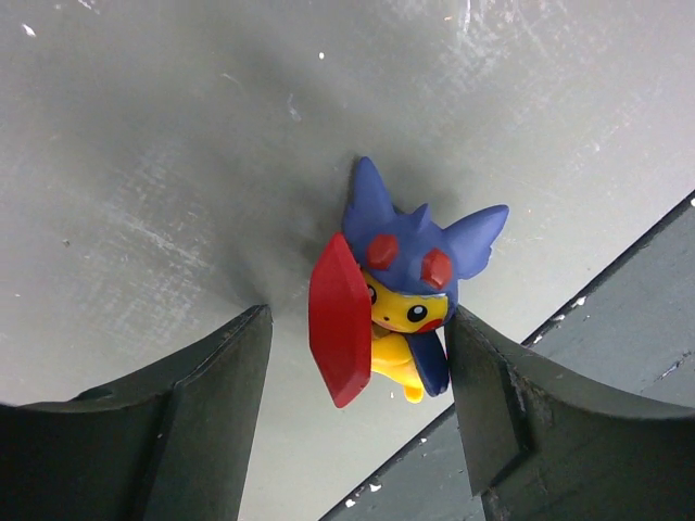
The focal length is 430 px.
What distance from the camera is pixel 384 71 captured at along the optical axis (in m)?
0.120

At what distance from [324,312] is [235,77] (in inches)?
2.75

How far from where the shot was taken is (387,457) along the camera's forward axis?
0.205 metres

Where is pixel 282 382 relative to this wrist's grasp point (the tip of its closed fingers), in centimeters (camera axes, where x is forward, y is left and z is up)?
(2.4, 3.0, -3.0)

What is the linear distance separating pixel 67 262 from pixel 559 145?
164 mm

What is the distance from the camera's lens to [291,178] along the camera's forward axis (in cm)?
13.2

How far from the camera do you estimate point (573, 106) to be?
132 mm

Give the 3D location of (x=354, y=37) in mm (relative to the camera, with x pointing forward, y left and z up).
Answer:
(115, 0, 61)

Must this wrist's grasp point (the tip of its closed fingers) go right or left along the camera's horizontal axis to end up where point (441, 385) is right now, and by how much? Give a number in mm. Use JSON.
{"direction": "right", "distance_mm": 26}

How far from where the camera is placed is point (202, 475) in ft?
0.285

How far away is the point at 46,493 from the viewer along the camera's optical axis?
0.161 feet

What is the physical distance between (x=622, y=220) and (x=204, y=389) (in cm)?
15.3

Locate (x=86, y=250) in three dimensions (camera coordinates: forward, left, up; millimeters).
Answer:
(135, 85, 4)

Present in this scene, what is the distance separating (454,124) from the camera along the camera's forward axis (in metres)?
0.130

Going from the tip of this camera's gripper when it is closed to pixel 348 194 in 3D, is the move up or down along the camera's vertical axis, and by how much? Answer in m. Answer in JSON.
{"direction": "up", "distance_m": 0.041}

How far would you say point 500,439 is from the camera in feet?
0.297

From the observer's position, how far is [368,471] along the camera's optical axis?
0.685ft

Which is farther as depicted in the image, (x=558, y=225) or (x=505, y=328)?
(x=505, y=328)

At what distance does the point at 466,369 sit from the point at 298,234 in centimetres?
6.7

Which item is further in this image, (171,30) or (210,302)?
(210,302)

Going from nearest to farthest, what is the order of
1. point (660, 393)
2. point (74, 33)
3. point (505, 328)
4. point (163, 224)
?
point (74, 33) → point (163, 224) → point (505, 328) → point (660, 393)

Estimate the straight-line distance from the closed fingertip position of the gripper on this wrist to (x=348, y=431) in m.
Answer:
0.073

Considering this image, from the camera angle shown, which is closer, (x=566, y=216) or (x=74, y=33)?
(x=74, y=33)

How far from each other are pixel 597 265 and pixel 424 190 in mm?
80

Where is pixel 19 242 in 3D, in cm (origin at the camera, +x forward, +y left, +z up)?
(13.1, 10.4, 0.6)

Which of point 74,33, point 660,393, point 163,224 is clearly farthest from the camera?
point 660,393
